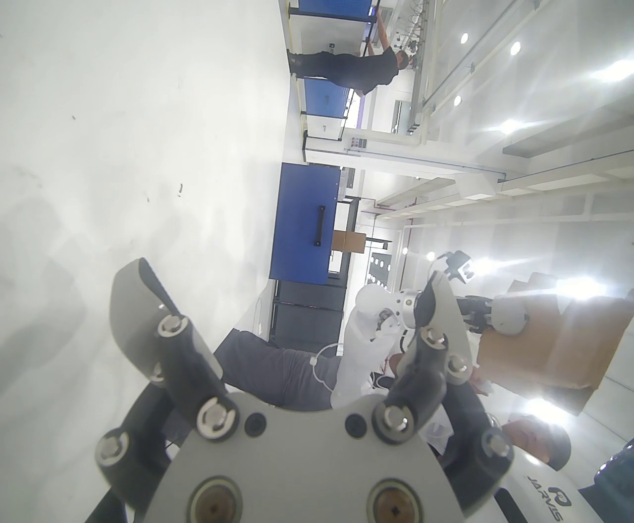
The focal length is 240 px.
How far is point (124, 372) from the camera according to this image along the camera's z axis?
0.507ft

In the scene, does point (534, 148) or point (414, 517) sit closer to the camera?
point (414, 517)

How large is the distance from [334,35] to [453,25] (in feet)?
11.268

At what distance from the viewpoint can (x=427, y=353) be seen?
0.254ft

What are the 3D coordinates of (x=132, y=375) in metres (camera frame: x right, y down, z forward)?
(-0.127, 0.082, 0.164)

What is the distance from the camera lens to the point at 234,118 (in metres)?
0.291

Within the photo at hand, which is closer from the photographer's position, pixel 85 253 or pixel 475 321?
pixel 85 253

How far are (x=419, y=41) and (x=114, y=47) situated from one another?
7.822m

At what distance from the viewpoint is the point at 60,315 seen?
0.105 meters

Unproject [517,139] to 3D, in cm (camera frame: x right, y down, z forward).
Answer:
(437.0, -254.0, 465.0)

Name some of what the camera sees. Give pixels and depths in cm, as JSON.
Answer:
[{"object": "carton", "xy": [551, 341], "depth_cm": 28.3}]

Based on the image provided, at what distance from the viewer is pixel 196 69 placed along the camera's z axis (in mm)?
191

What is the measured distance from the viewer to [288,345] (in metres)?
5.237

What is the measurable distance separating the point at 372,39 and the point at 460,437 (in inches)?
182.04

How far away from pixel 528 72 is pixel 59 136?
645.3cm

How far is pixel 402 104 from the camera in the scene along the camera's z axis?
6.082m

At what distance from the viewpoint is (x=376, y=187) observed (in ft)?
24.906

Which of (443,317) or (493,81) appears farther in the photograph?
(493,81)
